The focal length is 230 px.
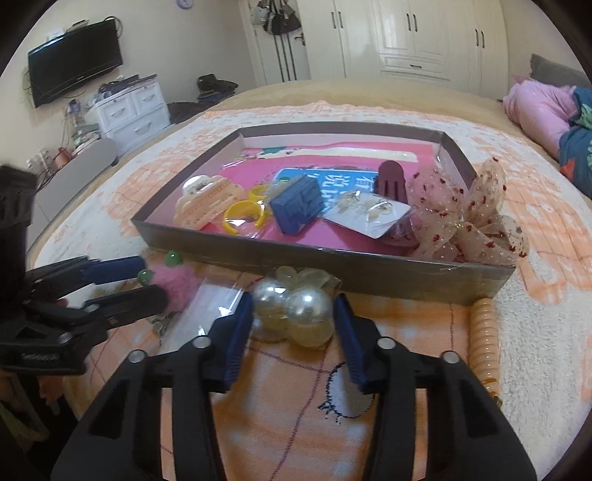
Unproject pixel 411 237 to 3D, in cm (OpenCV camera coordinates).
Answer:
(7.8, -0.4, 13.7)

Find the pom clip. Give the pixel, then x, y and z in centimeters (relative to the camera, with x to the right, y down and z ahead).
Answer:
(178,284), at (-7.2, 2.6, 12.8)

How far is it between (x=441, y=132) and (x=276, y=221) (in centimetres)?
24.2

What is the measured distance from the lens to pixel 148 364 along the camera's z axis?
6.2cm

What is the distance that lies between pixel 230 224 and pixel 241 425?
0.153 metres

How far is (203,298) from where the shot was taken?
13.3 centimetres

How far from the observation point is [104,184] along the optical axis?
393mm

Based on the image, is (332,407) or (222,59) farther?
(222,59)

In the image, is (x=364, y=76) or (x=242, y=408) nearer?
(x=242, y=408)

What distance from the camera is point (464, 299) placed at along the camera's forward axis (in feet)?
0.354

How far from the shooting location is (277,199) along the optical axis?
16.5cm

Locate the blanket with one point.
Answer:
[421,431]

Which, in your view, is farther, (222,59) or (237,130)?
(222,59)

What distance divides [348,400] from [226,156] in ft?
1.046

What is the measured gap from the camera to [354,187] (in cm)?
21.0

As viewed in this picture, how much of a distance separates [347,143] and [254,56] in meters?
3.439

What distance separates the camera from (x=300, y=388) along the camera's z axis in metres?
0.098

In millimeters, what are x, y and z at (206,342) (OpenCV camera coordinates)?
(-33, 37, 75)

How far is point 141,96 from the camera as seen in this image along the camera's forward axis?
104.2cm
